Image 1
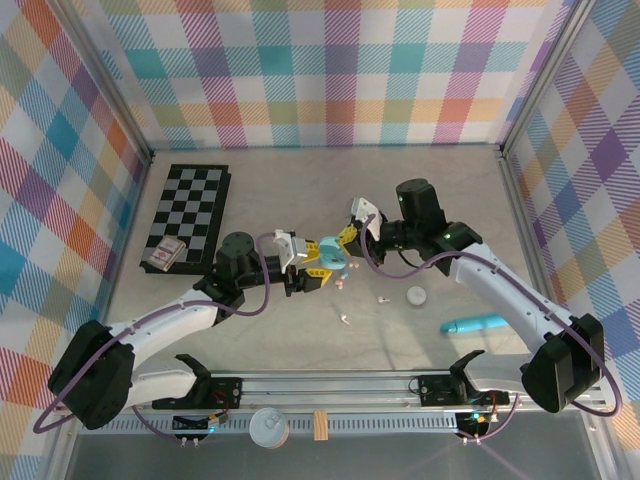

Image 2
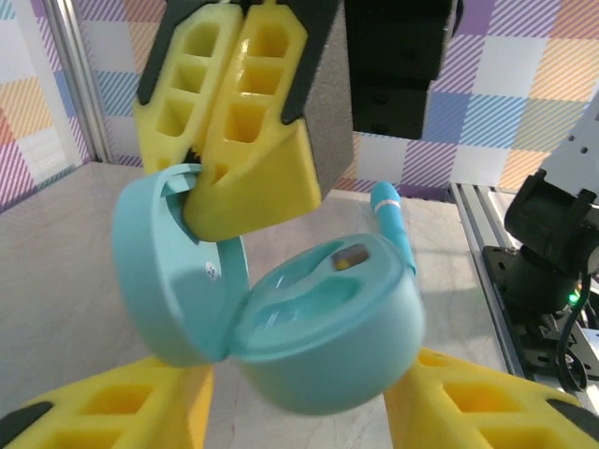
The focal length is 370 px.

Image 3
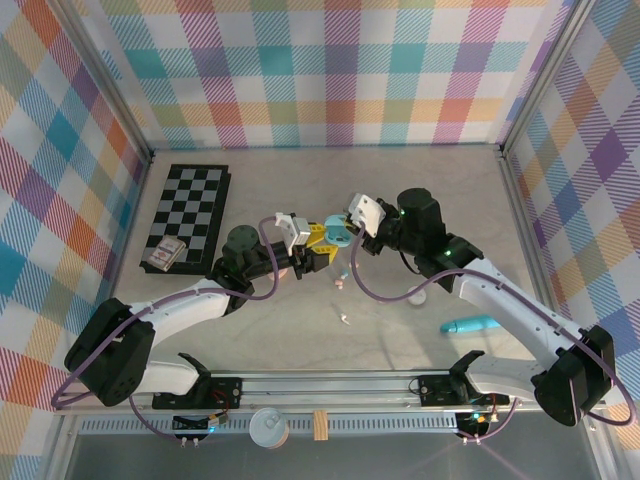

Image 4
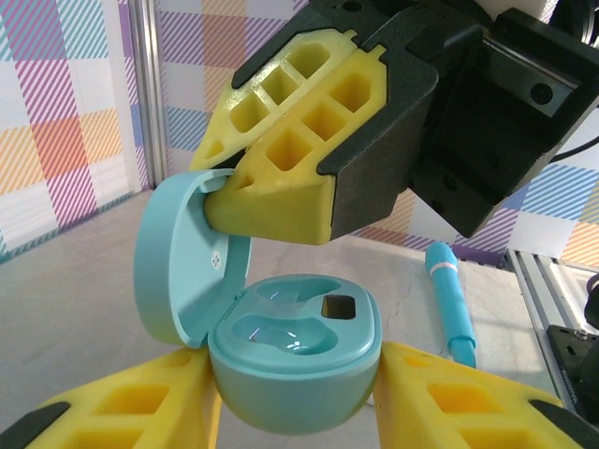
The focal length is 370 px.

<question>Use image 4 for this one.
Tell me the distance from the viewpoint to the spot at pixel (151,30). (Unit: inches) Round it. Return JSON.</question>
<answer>{"value_in": 27}</answer>
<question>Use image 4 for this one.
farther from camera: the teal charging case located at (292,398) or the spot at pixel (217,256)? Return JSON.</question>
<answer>{"value": "spot at pixel (217,256)"}</answer>
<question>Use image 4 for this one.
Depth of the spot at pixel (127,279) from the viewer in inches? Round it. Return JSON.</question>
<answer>{"value_in": 20}</answer>
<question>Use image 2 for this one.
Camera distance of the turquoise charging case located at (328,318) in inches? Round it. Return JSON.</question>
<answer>{"value_in": 2}</answer>
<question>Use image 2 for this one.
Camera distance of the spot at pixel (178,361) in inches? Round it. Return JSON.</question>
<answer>{"value_in": 3}</answer>
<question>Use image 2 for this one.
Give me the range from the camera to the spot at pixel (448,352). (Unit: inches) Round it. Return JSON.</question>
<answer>{"value_in": 14}</answer>
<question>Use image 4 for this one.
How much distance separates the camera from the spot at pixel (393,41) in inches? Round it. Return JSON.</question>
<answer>{"value_in": 4}</answer>
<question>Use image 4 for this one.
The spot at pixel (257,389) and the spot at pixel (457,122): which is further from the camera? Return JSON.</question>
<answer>{"value": "spot at pixel (457,122)"}</answer>
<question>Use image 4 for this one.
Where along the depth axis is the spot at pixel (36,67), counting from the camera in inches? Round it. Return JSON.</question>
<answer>{"value_in": 21}</answer>
